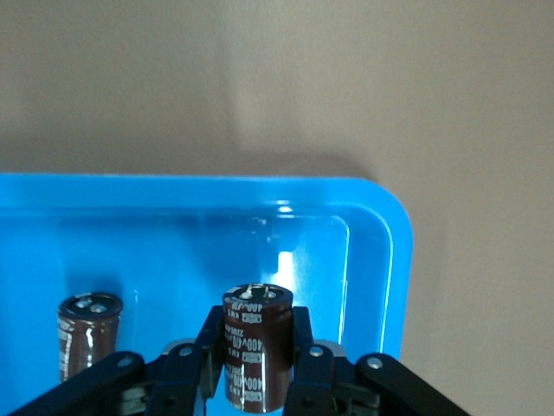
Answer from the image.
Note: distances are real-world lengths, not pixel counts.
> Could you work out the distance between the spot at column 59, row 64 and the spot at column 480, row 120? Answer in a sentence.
The segment joining the spot at column 59, row 64 and the spot at column 480, row 120 has a length of 9.0 inches.
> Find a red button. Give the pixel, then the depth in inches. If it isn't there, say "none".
none
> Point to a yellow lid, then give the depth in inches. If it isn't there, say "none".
none
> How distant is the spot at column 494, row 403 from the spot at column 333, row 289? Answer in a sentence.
The distance from the spot at column 333, row 289 to the spot at column 494, row 403 is 6.4 inches.
